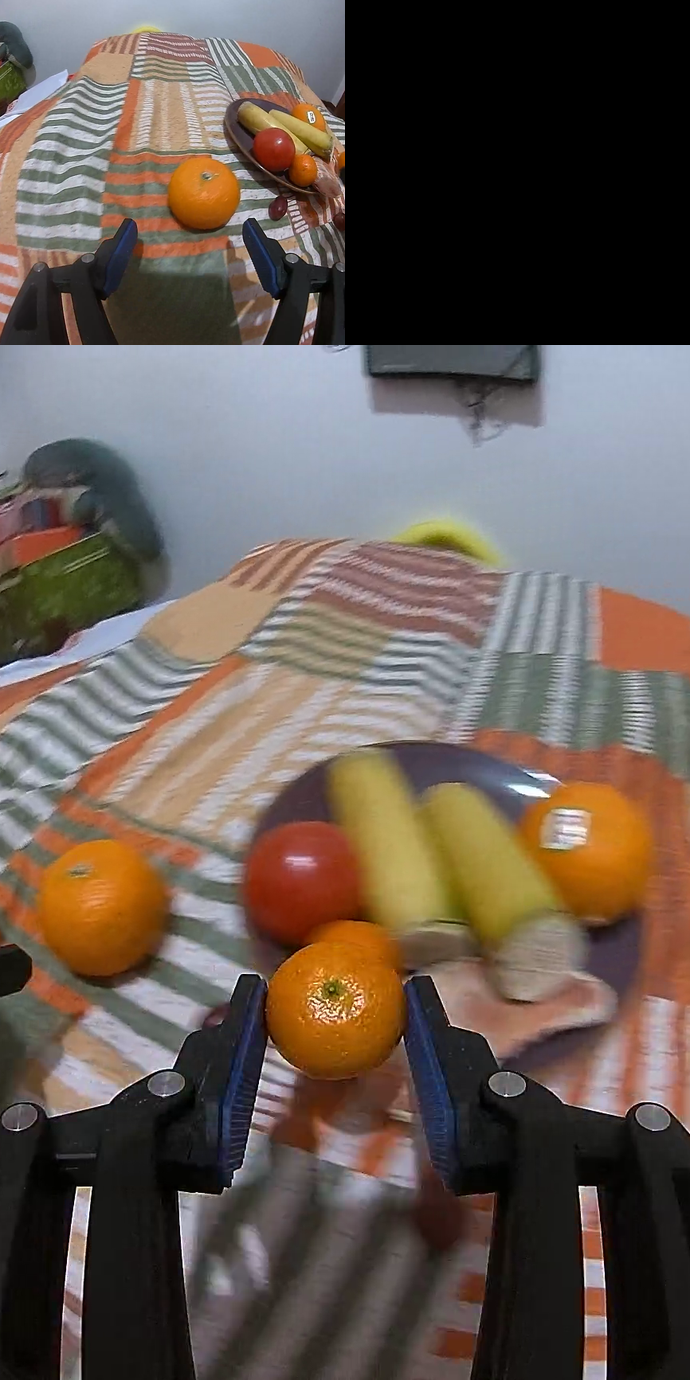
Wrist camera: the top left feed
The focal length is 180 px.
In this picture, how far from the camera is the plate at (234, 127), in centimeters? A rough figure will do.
22 cm
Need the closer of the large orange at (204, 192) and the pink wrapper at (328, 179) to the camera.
the large orange
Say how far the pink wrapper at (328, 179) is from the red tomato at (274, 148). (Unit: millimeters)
81 mm
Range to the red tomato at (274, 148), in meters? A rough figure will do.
0.18 m
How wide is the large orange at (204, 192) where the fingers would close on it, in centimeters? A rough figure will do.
6 cm
